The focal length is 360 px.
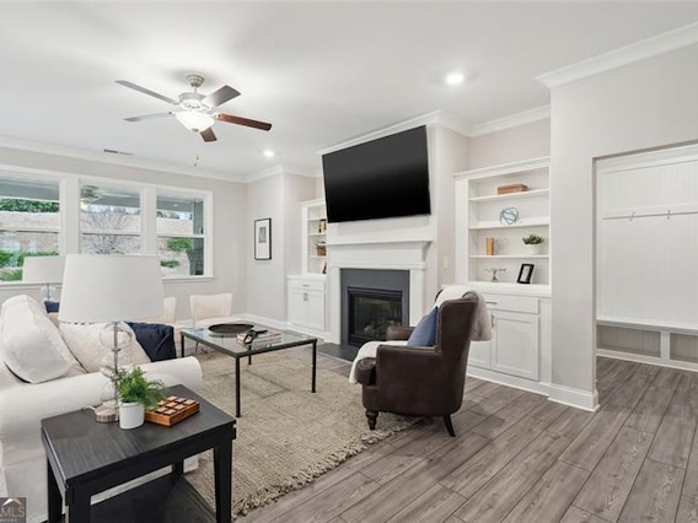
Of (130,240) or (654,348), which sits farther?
(130,240)

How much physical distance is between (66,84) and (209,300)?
2776mm

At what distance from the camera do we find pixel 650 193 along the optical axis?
14.1 ft

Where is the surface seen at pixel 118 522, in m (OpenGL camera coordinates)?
(-0.93, -1.05, -1.46)

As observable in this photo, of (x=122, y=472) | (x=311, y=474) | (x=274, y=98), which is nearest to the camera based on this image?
(x=122, y=472)

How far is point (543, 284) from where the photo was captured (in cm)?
379

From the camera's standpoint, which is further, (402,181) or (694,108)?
(402,181)

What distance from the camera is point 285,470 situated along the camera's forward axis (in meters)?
2.10

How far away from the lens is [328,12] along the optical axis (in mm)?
2310

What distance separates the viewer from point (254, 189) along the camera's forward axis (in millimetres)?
6802

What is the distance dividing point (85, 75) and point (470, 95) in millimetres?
3419

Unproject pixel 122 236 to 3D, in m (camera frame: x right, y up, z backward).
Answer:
(-3.56, 0.40, -5.66)

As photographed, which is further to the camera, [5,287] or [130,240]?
[130,240]

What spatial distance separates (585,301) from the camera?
3.00 metres

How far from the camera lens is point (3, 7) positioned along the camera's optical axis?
2223mm

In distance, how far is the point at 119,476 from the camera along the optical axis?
1.24 m

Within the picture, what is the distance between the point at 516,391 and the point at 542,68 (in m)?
2.81

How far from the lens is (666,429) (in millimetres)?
2661

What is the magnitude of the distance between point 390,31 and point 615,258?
12.9ft

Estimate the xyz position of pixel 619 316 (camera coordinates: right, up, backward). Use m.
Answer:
(3.29, -0.66, -4.49)

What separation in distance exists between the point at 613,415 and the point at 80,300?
3.60 meters

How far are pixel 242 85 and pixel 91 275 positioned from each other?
2482mm

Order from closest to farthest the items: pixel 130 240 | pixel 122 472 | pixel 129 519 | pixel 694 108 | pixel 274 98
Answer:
pixel 122 472, pixel 129 519, pixel 694 108, pixel 274 98, pixel 130 240
